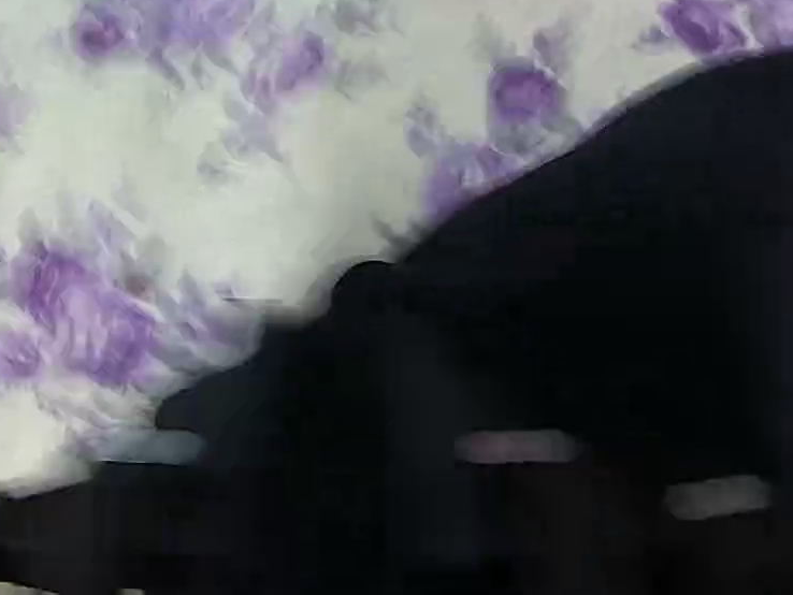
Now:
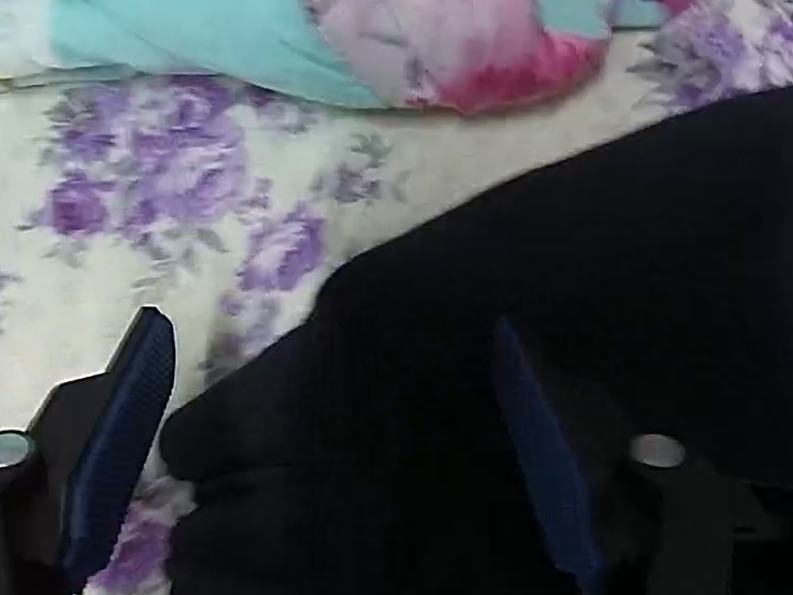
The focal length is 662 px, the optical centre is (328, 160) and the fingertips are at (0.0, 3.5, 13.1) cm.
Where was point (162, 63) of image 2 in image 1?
out of view
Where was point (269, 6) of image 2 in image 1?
out of view
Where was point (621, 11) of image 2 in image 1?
out of view
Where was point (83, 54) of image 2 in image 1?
out of view
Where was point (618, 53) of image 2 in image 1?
out of view
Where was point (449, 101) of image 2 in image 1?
out of view
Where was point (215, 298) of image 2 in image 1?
[218, 102]
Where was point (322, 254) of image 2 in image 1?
[320, 66]
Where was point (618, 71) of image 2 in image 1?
out of view
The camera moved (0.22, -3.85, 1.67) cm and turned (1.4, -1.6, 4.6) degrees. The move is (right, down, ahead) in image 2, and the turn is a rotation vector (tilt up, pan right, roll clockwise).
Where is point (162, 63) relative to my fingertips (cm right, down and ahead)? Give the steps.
In image 1: out of view, so can't triangulate
Depth by eye ≈ 15.8 cm
Right of the camera ≈ -4.1 cm
Down from the camera ≈ -2.4 cm
From the fingertips = (right, down, depth) - fingertips = (-4.1, -2.4, 15.8) - (0.0, 3.5, 13.1) = (-4.1, -5.9, 2.7) cm
Would closing now pinch that exact spot? no
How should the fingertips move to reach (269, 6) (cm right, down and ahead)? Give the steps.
In image 1: out of view, so can't triangulate
Depth by eye ≈ 14.0 cm
Right of the camera = (x - centre x) * depth / focal length = (269 - 328) * 14.0 / 662 = -1.2 cm
Down from the camera = (y - centre y) * depth / focal length = (6 - 160) * 14.0 / 662 = -3.3 cm
From the fingertips = (right, down, depth) - fingertips = (-1.2, -3.3, 14.0) - (0.0, 3.5, 13.1) = (-1.2, -6.8, 0.9) cm
Would closing now pinch that exact spot? no
